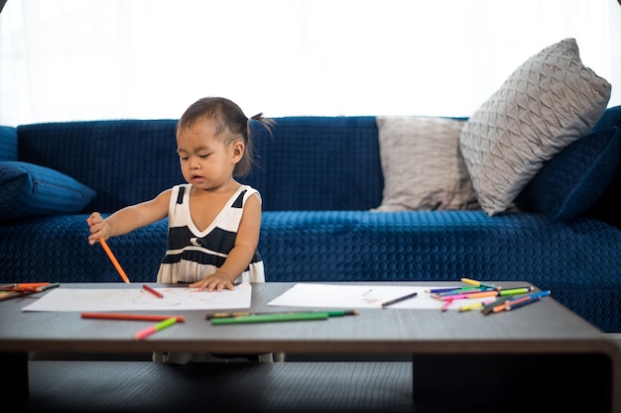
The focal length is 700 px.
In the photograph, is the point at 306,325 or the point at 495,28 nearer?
the point at 306,325

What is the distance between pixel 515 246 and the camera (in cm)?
176

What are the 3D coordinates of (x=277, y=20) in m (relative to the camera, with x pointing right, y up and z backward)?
(-0.13, 0.75, -2.81)

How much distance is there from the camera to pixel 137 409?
1.00 m

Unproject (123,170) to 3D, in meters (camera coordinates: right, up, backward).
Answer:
(-0.65, 0.12, -2.43)

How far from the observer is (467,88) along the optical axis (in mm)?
2750

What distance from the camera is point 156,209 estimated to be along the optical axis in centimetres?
153

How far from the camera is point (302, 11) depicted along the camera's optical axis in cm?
278

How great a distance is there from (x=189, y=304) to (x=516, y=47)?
2124 mm

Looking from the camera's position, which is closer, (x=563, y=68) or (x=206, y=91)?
(x=563, y=68)

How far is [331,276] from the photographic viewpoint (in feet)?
5.84

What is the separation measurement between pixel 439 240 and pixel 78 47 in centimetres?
184

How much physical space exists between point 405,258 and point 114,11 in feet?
5.77

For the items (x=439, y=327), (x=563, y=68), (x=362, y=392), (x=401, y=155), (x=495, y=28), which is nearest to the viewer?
(x=439, y=327)

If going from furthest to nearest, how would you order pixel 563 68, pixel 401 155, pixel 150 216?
pixel 401 155 > pixel 563 68 > pixel 150 216

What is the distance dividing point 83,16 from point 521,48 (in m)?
1.76

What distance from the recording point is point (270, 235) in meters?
1.82

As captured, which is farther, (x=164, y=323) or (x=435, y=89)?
(x=435, y=89)

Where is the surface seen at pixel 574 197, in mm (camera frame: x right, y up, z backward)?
(676, 23, -1790)

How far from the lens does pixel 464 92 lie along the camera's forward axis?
275 centimetres

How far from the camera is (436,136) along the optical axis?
91.4 inches

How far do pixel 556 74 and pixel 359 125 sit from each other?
73 centimetres

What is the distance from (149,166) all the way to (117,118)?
21.5 inches
